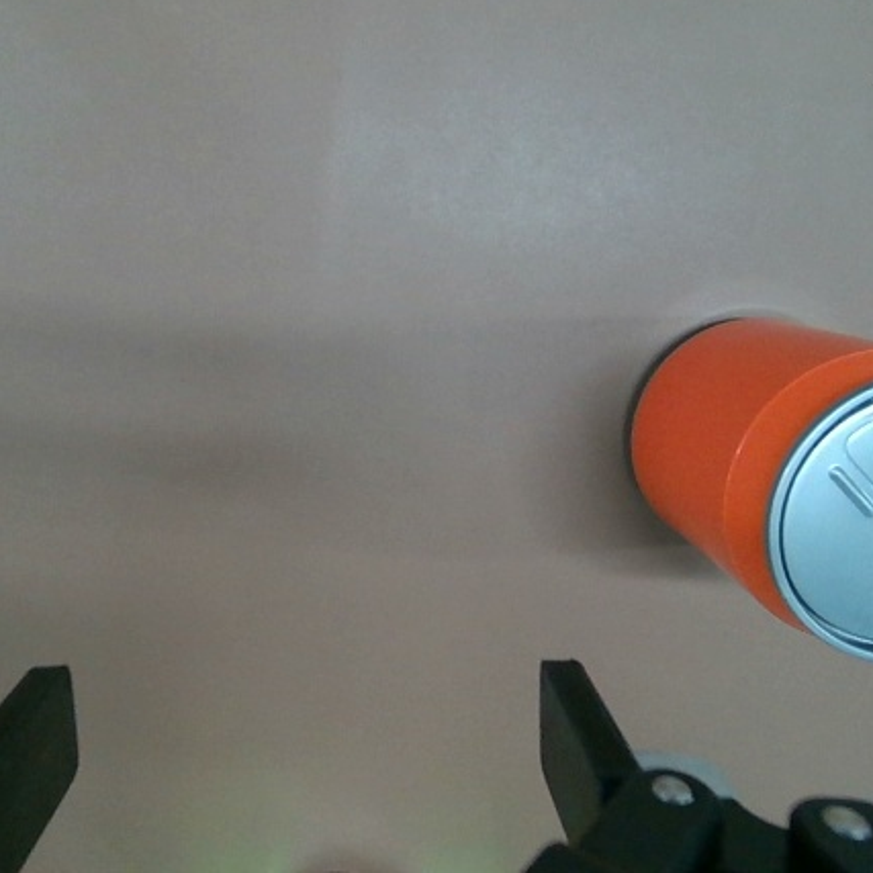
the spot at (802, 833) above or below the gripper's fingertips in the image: below
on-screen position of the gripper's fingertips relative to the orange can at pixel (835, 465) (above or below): below
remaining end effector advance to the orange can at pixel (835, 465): 25.4 cm
